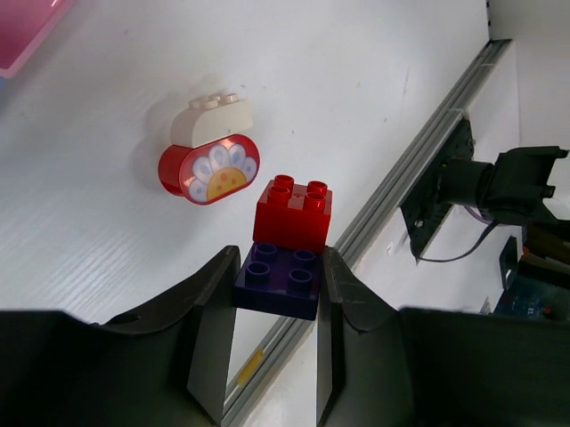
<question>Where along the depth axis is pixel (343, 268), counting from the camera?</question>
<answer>~11.5 cm</answer>
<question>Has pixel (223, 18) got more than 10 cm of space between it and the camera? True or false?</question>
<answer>True</answer>
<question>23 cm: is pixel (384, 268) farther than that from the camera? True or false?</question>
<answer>True</answer>
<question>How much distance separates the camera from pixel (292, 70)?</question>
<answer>~29.0 cm</answer>
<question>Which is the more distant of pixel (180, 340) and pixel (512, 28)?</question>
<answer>Pixel (512, 28)</answer>
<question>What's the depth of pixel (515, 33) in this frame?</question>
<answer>~56.3 cm</answer>
